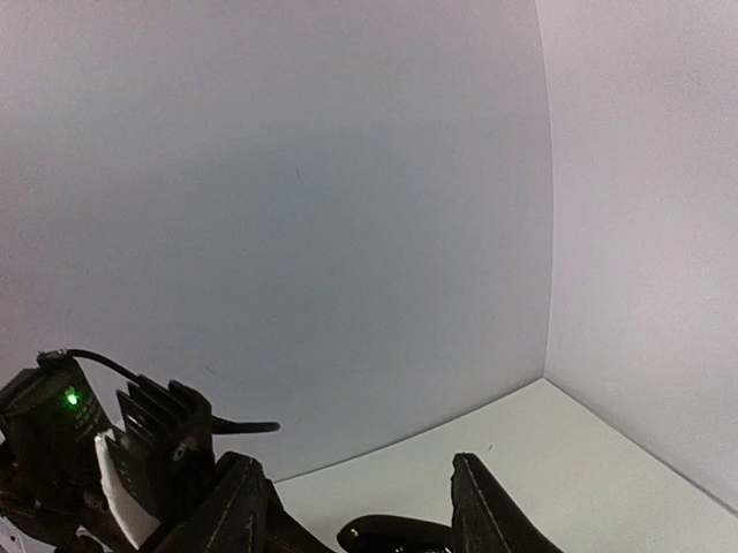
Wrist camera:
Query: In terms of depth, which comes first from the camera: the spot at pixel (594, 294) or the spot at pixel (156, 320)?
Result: The spot at pixel (156, 320)
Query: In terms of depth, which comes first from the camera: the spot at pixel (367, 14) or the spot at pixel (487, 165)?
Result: The spot at pixel (367, 14)
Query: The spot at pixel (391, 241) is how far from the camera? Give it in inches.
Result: 20.2 in
